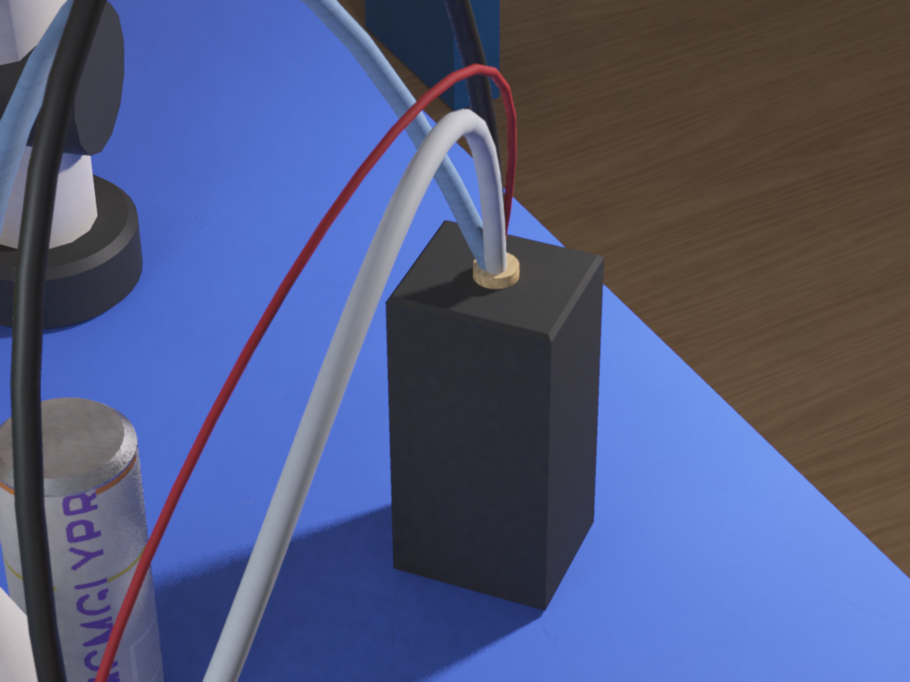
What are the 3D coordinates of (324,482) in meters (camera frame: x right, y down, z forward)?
(-0.056, 0.061, 1.055)

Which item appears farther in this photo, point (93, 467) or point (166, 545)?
point (166, 545)

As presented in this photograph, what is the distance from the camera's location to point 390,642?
979mm

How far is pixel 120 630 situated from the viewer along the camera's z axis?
2.164ft

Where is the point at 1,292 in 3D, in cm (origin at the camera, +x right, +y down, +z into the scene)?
(-20.8, -2.2, 112.6)

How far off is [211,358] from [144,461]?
0.249 feet

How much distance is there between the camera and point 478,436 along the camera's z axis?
3.108ft

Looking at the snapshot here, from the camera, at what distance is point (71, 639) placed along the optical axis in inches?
35.30

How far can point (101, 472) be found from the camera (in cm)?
85.9

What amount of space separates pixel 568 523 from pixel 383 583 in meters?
0.081

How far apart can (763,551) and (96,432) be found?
0.981 ft

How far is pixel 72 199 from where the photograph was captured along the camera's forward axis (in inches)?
44.31

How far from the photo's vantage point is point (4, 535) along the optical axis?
2.888 ft

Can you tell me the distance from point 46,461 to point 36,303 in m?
0.235

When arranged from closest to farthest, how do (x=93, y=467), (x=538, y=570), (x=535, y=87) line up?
(x=93, y=467)
(x=538, y=570)
(x=535, y=87)

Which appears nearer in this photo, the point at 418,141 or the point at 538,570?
the point at 418,141

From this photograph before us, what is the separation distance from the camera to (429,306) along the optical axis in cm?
92.0

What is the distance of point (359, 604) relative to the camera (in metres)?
0.996

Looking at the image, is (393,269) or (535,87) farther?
(535,87)

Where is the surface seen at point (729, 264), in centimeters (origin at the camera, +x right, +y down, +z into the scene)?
(25.0, -7.0, 223.8)

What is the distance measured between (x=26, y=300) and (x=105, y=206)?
1.740ft

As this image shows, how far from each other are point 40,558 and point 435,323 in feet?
0.957

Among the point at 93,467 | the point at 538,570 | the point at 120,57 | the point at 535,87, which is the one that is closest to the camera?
the point at 93,467
